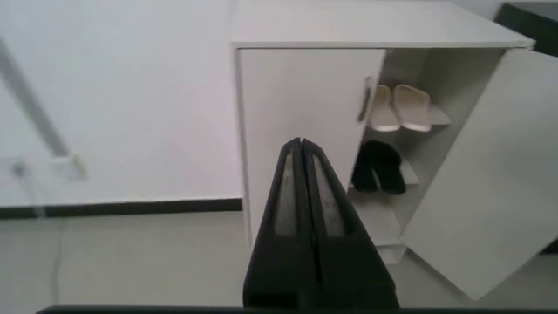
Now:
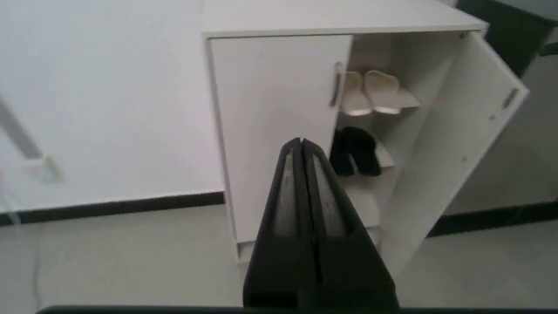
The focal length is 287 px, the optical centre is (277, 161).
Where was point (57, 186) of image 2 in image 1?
[81, 183]
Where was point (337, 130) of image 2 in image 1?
[362, 144]
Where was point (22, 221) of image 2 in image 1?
[47, 215]
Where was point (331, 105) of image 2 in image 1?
[359, 120]
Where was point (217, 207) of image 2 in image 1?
[234, 213]
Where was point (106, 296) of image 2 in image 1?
[121, 295]
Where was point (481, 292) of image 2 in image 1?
out of view
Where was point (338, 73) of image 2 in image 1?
[368, 88]
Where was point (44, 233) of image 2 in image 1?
[66, 228]
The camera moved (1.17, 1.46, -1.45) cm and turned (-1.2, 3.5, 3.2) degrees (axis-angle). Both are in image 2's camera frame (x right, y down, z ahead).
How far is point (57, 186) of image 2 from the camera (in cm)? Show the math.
Match in image 1: (81, 183)
Lens distortion: small
With the camera's turn undone = (81, 183) rotated by (1.2, -3.5, -3.2) degrees = (56, 190)
Parallax in y = 190 - 186 = 4 px, too small to triangulate
Estimated depth ≈ 106.0 cm
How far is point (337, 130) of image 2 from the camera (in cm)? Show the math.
Match in image 1: (362, 144)
Lens distortion: small
With the camera's turn undone = (362, 144) rotated by (1.2, -3.5, -3.2) degrees = (342, 134)
Parallax in x = 342 - 337 = 5 px, too small to triangulate
Estimated depth ≈ 102.3 cm
